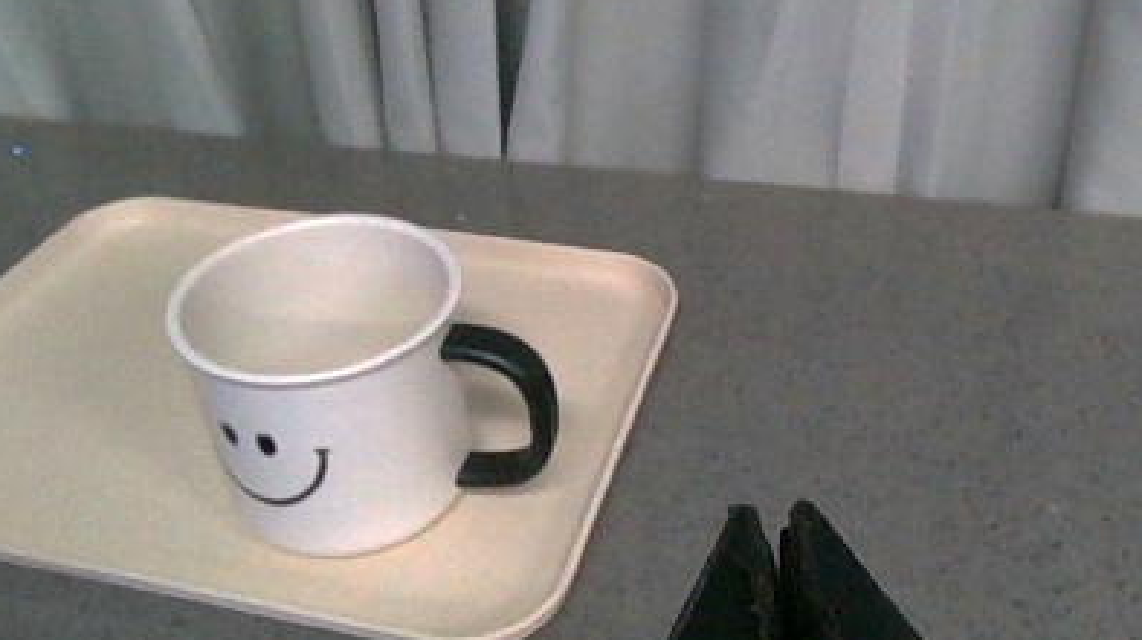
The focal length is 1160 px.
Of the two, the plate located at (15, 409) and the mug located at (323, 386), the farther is the plate.
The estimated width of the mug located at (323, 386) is 8.5 cm.
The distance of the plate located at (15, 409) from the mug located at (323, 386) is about 20.7 cm.
